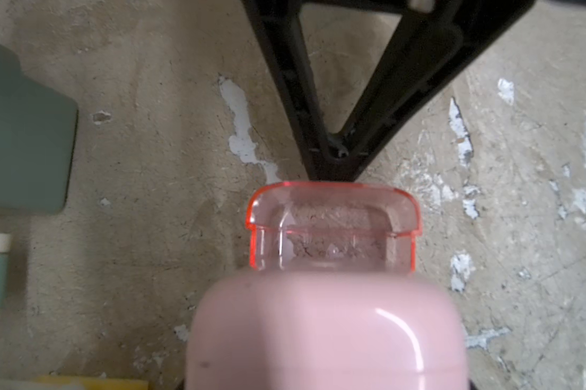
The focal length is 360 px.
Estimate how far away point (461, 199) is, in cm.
14.4
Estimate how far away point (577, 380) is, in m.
0.128
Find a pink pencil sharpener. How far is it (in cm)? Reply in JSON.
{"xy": [325, 382], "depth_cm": 6.0}
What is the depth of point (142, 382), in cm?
14.1
